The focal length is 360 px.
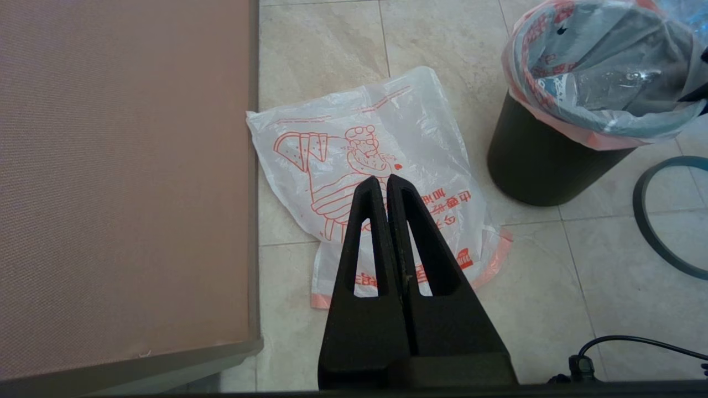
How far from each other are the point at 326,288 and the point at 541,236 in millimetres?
438

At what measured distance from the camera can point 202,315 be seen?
44.5cm

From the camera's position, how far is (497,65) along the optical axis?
2.973 feet

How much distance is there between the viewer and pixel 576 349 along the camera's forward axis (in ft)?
2.133

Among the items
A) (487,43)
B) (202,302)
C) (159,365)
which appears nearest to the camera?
(159,365)

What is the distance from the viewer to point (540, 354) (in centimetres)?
64.9

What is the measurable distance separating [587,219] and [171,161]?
75.8 cm

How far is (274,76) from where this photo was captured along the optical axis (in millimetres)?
869

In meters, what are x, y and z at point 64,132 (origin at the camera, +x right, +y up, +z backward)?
(-0.238, 0.058, -0.298)

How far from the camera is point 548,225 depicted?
727 millimetres

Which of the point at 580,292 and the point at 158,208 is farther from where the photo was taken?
the point at 580,292

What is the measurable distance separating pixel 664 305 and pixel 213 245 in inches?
31.83

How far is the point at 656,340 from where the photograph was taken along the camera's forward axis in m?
0.655

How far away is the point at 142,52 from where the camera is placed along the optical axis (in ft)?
1.271

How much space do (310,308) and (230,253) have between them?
0.636ft

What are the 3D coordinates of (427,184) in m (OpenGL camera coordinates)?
(0.145, 0.036, -0.717)

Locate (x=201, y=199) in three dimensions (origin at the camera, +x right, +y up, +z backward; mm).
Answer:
(-199, 4, -476)

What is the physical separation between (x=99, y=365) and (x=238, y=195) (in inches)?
14.36

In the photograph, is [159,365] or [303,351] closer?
[159,365]

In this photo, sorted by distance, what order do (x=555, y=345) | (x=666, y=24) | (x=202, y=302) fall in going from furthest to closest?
(x=555, y=345) > (x=666, y=24) > (x=202, y=302)

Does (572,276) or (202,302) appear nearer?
(202,302)

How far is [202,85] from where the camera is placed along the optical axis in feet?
1.689

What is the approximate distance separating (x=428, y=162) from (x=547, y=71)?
0.258m
